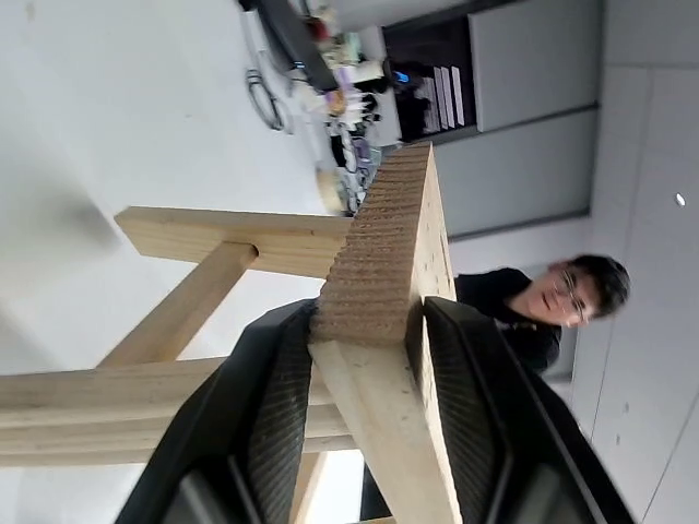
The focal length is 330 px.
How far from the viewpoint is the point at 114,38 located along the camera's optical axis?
0.29 m

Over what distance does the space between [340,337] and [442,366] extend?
26mm

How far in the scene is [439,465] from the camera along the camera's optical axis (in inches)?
4.51

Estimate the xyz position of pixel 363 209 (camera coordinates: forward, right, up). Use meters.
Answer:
(0.130, 0.001, 0.030)

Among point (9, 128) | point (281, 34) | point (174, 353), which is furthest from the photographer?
point (281, 34)

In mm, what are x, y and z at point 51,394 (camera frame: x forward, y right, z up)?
(111, -104, -37)

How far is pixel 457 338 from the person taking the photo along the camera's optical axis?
0.07 metres

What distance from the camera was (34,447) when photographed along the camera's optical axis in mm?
119

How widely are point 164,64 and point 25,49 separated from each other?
15.6 cm

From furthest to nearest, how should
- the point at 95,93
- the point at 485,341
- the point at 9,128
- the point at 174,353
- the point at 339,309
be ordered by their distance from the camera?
the point at 95,93
the point at 9,128
the point at 174,353
the point at 339,309
the point at 485,341

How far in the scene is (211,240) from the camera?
0.21 m

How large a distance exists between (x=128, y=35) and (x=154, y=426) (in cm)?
37.1

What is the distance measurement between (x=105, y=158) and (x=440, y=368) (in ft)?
1.01

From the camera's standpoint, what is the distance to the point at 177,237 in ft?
0.72

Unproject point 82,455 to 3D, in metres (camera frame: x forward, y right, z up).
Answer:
(0.120, -0.102, -0.063)

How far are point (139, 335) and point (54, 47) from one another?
23.9 cm

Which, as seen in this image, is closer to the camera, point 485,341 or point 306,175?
point 485,341

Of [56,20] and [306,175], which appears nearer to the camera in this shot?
[56,20]

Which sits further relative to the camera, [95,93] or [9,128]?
[95,93]

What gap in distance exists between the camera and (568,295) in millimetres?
938

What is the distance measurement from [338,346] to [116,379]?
3.26 inches

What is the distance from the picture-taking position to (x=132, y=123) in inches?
11.55

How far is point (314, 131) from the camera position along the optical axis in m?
0.89
